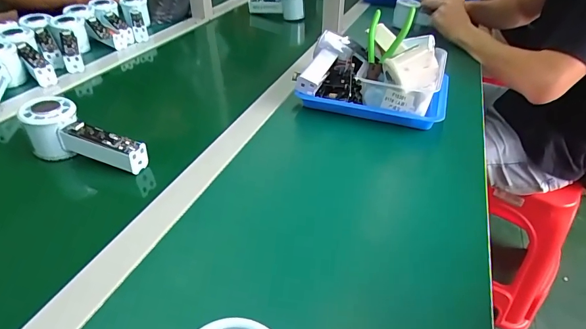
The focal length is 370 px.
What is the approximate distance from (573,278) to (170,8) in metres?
1.567

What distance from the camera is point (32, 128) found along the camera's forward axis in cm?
44.2

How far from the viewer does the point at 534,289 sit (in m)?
1.011

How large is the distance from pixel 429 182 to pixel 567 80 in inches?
11.70

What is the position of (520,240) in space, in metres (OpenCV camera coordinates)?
(0.856, 0.284, 1.369)

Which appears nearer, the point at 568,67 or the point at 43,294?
the point at 568,67

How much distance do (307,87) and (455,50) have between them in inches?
13.85

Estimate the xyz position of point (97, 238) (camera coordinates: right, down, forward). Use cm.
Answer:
(-33.0, 12.4, 65.1)

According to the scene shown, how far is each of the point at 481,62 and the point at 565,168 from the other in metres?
0.357

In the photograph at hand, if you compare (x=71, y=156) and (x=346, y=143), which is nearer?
(x=71, y=156)

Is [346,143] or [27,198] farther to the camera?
[27,198]

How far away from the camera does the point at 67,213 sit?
0.641 meters

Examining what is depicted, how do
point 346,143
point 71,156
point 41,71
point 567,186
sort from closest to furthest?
point 71,156 < point 346,143 < point 41,71 < point 567,186

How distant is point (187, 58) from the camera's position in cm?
95.9

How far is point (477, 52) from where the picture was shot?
707mm

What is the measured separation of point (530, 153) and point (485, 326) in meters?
0.432

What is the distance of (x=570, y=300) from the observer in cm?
122.0

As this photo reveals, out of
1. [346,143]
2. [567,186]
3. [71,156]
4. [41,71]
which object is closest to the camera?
[71,156]

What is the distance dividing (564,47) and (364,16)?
50.9cm

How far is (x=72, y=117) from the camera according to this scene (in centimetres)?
45.2

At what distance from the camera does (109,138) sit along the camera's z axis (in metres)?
0.440

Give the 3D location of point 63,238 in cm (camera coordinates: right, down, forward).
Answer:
(-38.6, 12.4, 65.3)

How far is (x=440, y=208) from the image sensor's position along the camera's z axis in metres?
0.600
